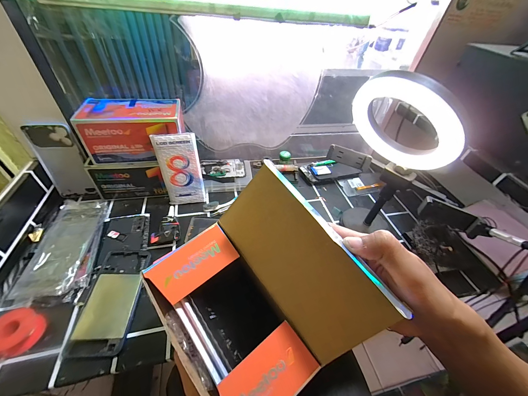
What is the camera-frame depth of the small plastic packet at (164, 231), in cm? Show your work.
Opposite edges: (150, 235), (180, 235)
Real size parallel to the image plane ≈ 6.0 cm
Size in the image = 180 - 150 = 30 px
Focal length ≈ 220 px
Depth = focal length · real size / size in the image = 220 · 6.0 / 30 = 44.0 cm
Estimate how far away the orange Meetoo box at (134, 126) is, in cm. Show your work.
Opposite edges: (72, 126), (184, 126)
Real size parallel to the image plane ≈ 23.1 cm
Size in the image = 184 - 72 = 112 px
Depth = focal length · real size / size in the image = 220 · 23.1 / 112 = 45.4 cm
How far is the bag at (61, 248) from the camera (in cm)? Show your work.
Opposite edges: (0, 307), (107, 202)
Real size parallel to the image plane ≈ 27.6 cm
Size in the image = √((107 - 0)² + (307 - 202)²) = 150 px
Depth = focal length · real size / size in the image = 220 · 27.6 / 150 = 40.5 cm
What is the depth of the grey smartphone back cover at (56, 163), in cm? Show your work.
Opposite edges: (42, 124), (83, 194)
Real size parallel to the image plane ≈ 17.1 cm
Size in the image = √((83 - 42)² + (194 - 124)²) = 81 px
Depth = focal length · real size / size in the image = 220 · 17.1 / 81 = 46.4 cm
